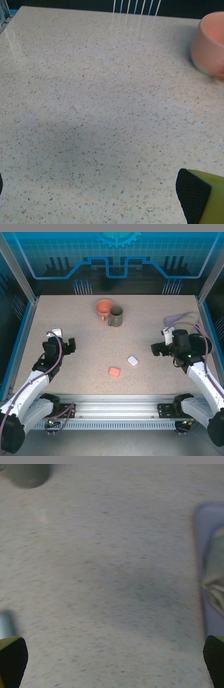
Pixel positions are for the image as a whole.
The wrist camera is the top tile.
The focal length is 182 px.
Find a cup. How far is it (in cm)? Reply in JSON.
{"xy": [217, 46], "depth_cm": 28.5}
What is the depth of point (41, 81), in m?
0.348
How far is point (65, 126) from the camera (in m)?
0.292
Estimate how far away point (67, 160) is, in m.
0.260
